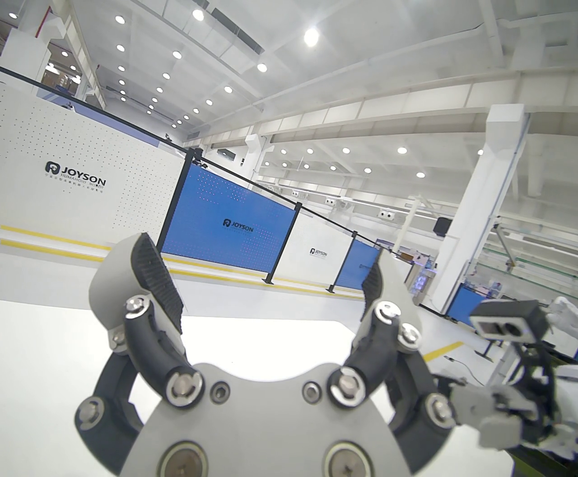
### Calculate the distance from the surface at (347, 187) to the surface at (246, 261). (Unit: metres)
around 7.41 m

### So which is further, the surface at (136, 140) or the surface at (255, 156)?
the surface at (255, 156)

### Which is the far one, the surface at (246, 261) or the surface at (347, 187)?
the surface at (347, 187)

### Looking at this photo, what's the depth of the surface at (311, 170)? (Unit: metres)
around 9.28 m

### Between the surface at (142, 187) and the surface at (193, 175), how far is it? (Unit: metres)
around 0.45 m

